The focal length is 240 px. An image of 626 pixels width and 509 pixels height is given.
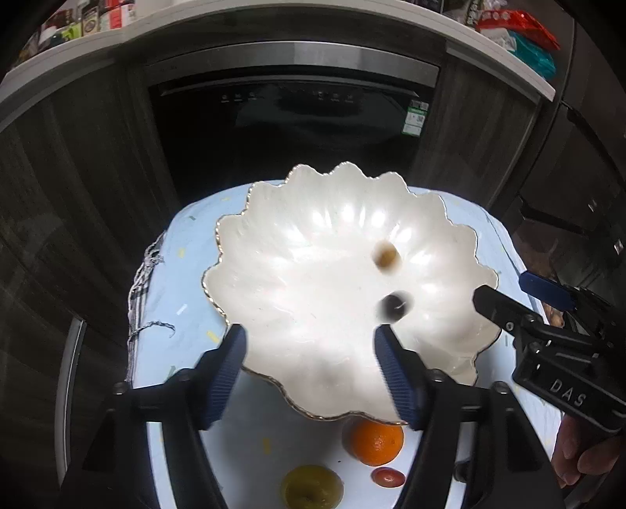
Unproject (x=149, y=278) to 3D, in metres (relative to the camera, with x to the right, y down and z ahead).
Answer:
(-0.195, 0.014, 0.244)

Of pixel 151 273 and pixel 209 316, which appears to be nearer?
pixel 209 316

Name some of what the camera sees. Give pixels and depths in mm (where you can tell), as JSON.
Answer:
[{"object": "dark dishwasher", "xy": [289, 125], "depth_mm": 422}, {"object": "small yellow-brown fruit", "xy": [385, 255], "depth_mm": 279}, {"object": "small red fruit", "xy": [387, 476]}, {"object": "yellow-green fruit", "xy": [310, 487]}, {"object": "dark fruit", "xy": [395, 305], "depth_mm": 241}]

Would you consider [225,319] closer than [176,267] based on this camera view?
Yes

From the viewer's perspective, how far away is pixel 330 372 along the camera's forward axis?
7.56 inches

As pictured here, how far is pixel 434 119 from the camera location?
0.389 meters

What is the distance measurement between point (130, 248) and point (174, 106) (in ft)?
1.031

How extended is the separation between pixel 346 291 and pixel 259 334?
0.102 m

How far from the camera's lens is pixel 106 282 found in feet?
1.078

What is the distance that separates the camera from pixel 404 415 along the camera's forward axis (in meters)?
0.070

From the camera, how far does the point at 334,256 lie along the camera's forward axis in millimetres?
273

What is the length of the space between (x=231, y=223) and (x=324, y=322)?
129 millimetres

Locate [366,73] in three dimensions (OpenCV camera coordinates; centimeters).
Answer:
(10.4, -35.7, 32.5)

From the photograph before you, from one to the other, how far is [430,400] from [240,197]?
1.113 feet

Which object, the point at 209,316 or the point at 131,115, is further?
the point at 131,115

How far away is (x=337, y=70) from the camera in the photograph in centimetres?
32.4

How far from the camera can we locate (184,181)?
20.25 inches

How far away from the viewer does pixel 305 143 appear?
458 millimetres
